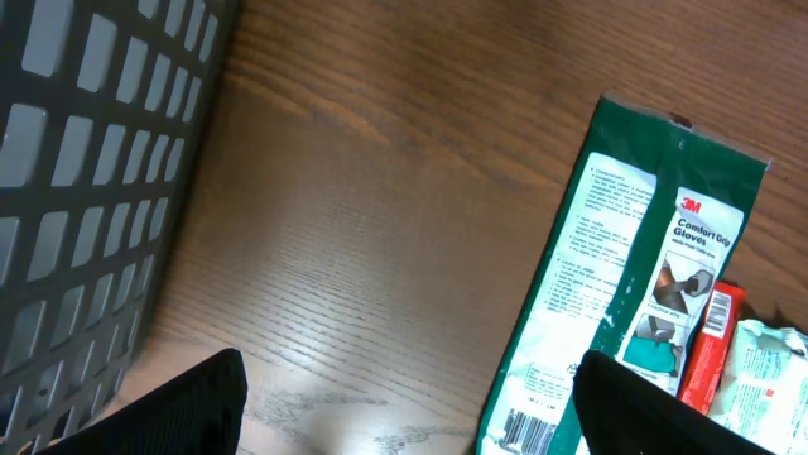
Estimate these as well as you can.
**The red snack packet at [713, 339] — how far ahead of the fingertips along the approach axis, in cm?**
16.4 cm

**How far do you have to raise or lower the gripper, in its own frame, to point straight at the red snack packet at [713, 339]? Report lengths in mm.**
135 mm down

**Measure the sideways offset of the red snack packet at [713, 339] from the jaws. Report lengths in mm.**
229 mm right

